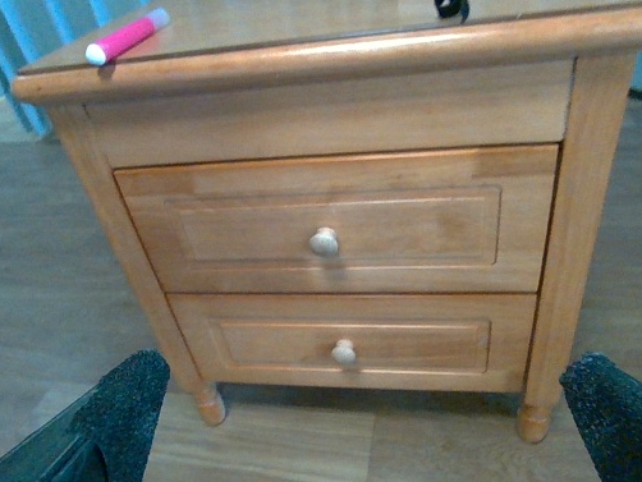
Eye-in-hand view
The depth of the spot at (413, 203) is 44.1cm.
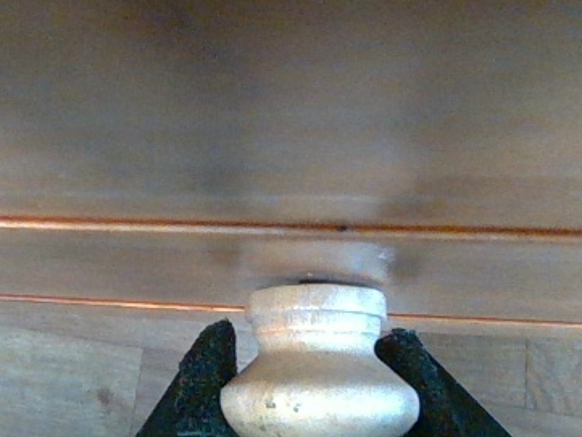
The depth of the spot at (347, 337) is 8.3cm.
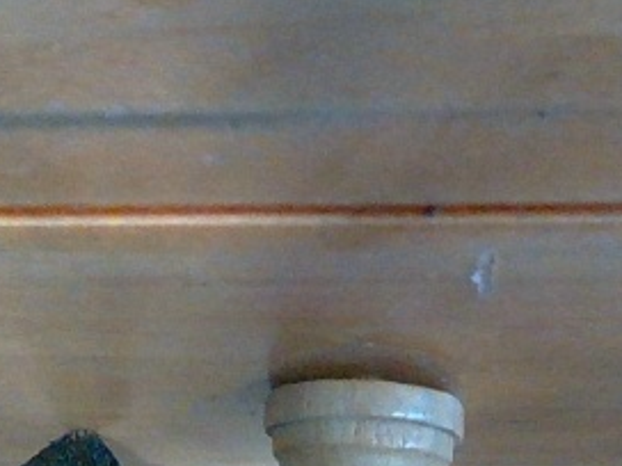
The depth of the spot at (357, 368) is 8.4cm.
